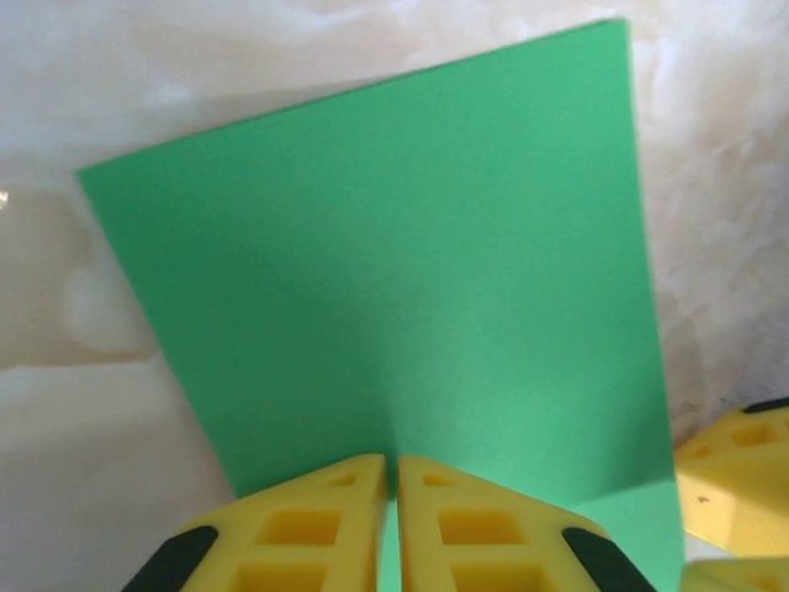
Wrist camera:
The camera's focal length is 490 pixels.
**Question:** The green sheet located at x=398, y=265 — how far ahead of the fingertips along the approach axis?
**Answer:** 0.7 centimeters

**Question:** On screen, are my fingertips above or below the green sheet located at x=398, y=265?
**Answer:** below

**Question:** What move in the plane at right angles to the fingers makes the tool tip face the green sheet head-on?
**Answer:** right 0.1 centimeters; up 4.1 centimeters

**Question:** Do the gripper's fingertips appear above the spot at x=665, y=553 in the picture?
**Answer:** yes

